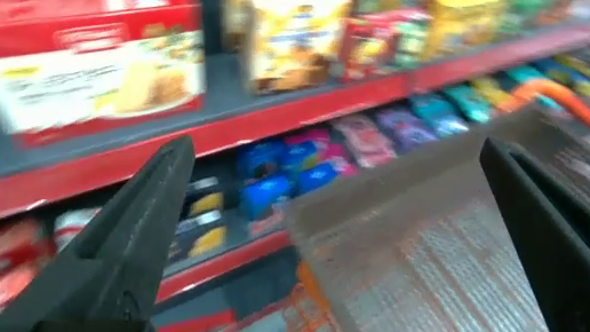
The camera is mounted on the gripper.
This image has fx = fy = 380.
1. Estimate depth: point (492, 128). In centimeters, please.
65.1 cm
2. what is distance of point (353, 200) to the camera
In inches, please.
22.4 in
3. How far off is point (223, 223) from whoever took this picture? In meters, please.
0.838 m
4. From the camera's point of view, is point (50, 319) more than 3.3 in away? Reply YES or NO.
NO
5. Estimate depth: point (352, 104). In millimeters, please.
604 mm
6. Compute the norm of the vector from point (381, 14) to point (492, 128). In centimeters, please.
29.5 cm
